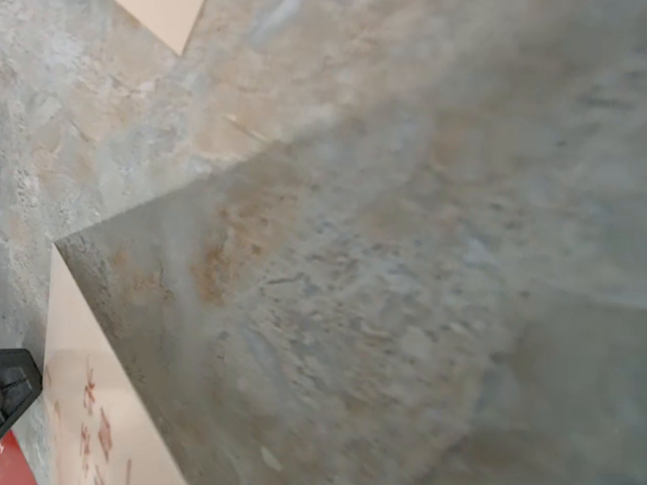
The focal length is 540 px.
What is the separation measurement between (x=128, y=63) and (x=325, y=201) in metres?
0.065

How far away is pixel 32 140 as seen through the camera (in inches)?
6.40

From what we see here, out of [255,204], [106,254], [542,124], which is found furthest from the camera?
[106,254]

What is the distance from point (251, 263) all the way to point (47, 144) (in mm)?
87

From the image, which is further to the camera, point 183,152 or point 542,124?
point 183,152

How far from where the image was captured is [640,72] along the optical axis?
3.39 inches

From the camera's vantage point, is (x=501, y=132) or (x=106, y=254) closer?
(x=501, y=132)

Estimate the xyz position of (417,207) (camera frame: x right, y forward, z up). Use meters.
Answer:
(0.014, 0.101, 0.005)

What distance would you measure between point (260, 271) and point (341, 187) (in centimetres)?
2.4

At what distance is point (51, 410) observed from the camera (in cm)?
16.8

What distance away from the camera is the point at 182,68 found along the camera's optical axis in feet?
0.411

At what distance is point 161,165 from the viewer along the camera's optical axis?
0.431 ft

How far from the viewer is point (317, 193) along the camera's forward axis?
11.0cm

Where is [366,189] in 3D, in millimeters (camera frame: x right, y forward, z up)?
(6, 105, 8)

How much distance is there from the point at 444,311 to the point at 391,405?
19mm

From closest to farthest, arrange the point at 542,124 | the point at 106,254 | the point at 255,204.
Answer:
1. the point at 542,124
2. the point at 255,204
3. the point at 106,254

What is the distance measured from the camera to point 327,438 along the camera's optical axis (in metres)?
0.112

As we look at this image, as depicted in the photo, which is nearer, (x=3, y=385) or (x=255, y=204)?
(x=255, y=204)

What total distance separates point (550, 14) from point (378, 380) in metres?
0.057

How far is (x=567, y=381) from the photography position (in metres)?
0.092

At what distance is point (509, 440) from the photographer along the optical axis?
9.6 cm

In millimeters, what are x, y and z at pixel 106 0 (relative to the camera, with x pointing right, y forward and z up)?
(-56, 138, 60)

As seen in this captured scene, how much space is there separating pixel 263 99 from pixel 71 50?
0.236ft
